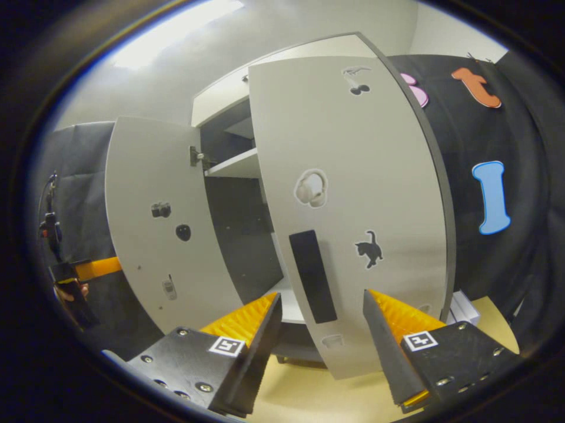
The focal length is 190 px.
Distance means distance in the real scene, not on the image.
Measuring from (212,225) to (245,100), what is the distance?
1.180ft

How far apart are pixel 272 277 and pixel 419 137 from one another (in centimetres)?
63.3

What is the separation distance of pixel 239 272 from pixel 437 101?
0.96 m

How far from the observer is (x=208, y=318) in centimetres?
34.8

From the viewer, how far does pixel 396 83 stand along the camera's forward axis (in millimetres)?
216

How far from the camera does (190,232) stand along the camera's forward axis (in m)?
0.40

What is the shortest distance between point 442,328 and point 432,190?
0.24 metres

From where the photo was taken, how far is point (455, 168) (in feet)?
1.34

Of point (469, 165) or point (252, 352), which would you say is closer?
point (252, 352)

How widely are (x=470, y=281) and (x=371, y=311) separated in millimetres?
694

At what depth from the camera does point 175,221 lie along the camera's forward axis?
1.211 feet

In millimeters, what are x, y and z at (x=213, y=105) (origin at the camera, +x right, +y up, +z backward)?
(-204, 324, -419)

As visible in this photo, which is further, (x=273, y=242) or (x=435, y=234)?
(x=273, y=242)

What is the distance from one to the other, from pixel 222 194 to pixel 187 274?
274mm

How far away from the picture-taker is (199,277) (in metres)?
0.38

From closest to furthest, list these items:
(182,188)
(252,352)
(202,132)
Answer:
1. (252,352)
2. (182,188)
3. (202,132)

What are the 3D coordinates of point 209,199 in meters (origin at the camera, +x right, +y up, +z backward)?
(-0.196, 0.036, -0.477)

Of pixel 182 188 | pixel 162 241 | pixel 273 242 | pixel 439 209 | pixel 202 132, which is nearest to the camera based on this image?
pixel 439 209

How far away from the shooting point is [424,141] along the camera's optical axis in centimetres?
21.3

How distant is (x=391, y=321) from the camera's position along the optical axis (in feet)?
0.27

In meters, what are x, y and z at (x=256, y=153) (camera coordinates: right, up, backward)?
(-0.062, 0.144, -0.401)

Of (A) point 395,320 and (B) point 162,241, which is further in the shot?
(B) point 162,241

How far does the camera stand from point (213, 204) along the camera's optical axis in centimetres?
49.1
